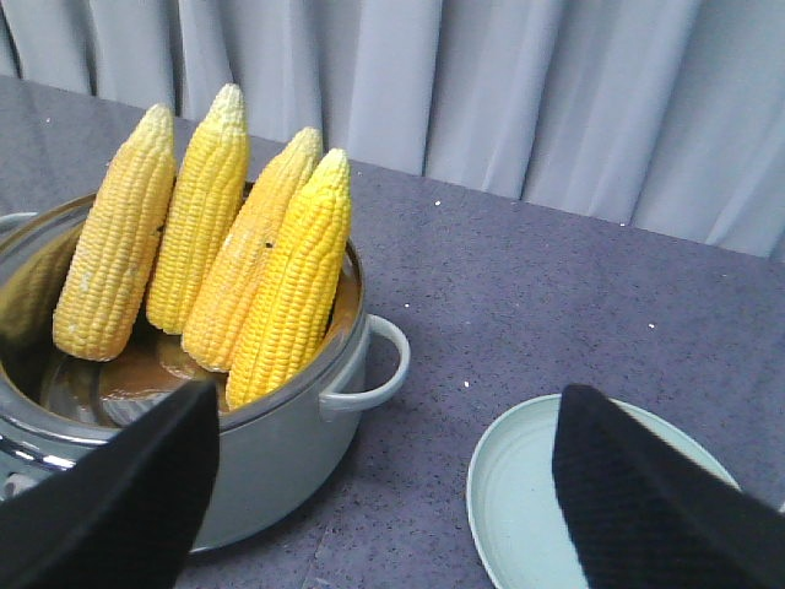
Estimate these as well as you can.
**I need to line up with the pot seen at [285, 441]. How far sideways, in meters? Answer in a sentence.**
The side-to-side move that centers the gripper on the pot seen at [285, 441] is 0.057 meters to the left.

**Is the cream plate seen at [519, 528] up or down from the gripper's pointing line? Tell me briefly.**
The gripper should go down.

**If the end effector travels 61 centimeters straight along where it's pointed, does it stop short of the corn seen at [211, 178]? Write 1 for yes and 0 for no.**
0

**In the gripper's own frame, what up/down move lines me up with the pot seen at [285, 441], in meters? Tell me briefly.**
It's 0.135 meters down in the gripper's frame.

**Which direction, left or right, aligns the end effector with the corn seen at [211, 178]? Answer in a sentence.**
To center on the corn seen at [211, 178], the arm must translate left.

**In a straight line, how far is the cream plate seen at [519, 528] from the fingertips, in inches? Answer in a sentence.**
From the end effector fingertips to the cream plate seen at [519, 528] it is 13.4 inches.

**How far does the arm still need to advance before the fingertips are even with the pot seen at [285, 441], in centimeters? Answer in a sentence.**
In the gripper's forward direction, the gap from the tips to the pot seen at [285, 441] measures 18.2 centimeters.

